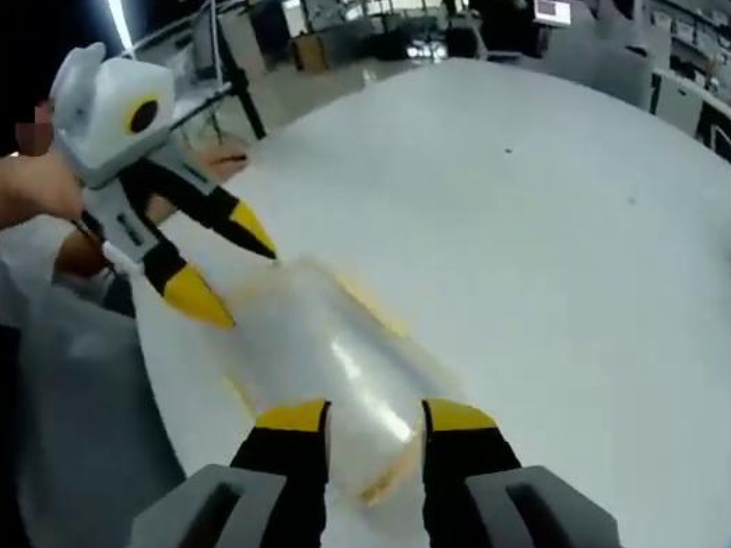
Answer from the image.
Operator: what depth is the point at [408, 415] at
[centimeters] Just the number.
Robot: 21.4
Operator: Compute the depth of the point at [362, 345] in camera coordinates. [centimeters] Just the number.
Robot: 26.1
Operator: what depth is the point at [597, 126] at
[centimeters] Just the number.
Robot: 42.7
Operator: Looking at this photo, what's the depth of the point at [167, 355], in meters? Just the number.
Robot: 0.294
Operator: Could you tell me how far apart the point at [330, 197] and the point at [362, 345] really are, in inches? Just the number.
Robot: 9.1
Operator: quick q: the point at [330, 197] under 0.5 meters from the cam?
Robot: yes
